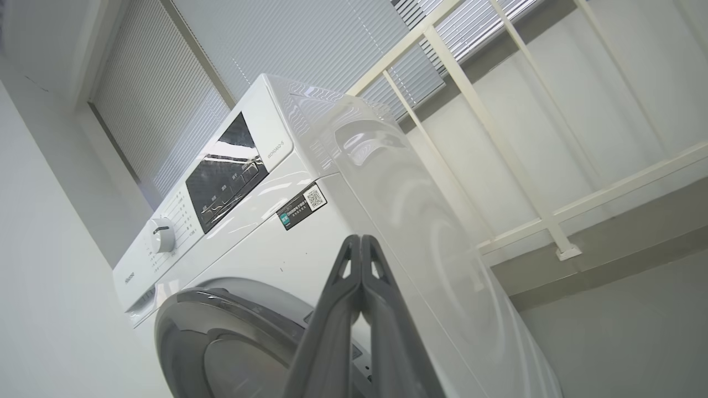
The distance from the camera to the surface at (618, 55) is 0.777 m.
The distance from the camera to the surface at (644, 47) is 0.733 m.
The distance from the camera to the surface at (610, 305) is 0.791 m.
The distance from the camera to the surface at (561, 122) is 0.908 m.
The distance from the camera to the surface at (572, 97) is 0.876 m.
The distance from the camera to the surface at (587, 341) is 0.733 m.
